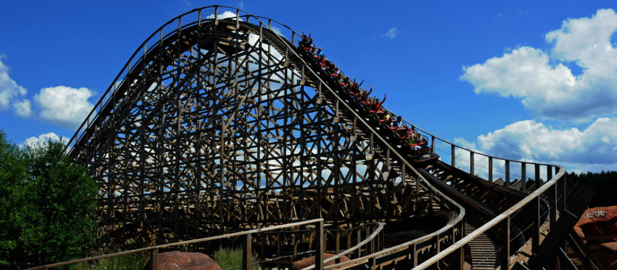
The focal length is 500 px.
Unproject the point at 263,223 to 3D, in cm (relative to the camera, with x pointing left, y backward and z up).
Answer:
(129, -1446, -257)

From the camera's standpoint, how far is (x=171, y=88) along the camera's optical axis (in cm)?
1820

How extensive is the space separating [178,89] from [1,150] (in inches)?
300

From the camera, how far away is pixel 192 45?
730 inches

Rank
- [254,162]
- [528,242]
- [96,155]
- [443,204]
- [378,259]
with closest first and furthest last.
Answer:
[528,242] < [378,259] < [443,204] < [254,162] < [96,155]

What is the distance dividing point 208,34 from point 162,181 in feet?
17.6

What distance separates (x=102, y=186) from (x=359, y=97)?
1289 centimetres

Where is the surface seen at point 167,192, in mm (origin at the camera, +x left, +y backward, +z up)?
(4838, -17188, -1984)

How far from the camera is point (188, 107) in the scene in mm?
17719

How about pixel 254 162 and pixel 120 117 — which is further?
pixel 120 117

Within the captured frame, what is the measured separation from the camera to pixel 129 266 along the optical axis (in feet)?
33.5

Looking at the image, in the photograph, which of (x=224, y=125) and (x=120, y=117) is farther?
(x=120, y=117)

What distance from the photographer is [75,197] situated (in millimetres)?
17453

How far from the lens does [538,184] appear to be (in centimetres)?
1023

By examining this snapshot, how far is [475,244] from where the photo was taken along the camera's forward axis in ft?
30.2

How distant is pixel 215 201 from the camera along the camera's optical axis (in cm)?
1631

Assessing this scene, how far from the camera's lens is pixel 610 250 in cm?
754

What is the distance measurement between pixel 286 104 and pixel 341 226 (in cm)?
366

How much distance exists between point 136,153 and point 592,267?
16.4 metres

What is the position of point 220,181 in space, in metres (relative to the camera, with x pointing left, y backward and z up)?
(2.62, -14.85, -1.38)

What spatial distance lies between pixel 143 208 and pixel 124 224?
132cm

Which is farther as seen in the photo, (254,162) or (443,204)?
(254,162)

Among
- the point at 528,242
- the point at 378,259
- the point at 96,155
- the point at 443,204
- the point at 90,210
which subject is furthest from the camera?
the point at 96,155
